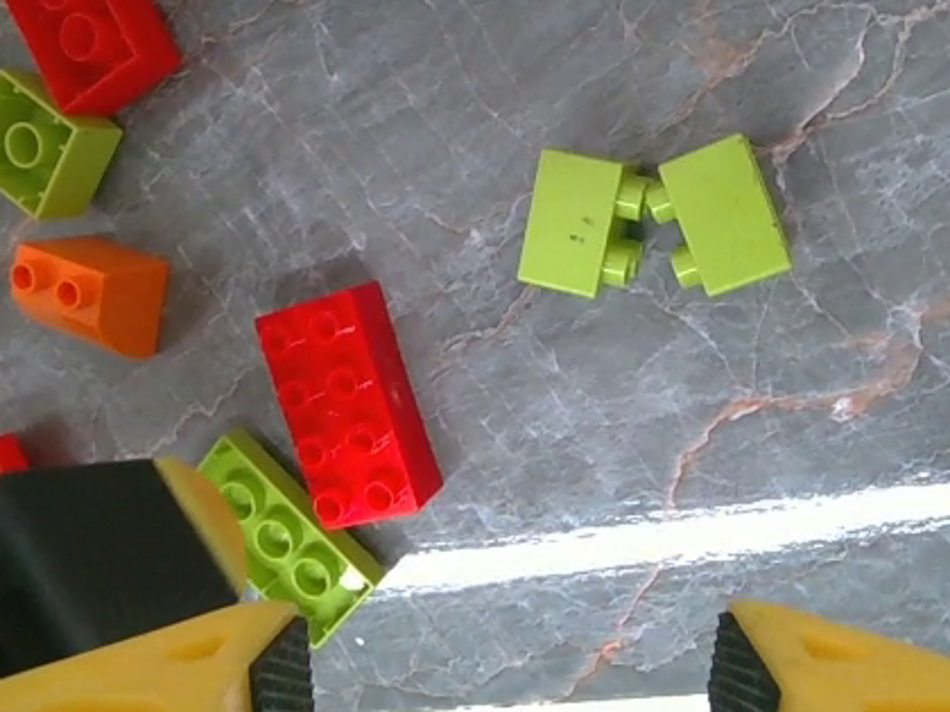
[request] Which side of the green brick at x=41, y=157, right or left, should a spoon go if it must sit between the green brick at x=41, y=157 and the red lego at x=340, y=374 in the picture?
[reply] right
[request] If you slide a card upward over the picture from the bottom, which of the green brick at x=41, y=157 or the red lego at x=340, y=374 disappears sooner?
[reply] the red lego
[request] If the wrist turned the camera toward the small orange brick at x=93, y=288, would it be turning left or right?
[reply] left
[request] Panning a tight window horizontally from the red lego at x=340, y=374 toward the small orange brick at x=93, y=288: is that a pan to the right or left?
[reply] left
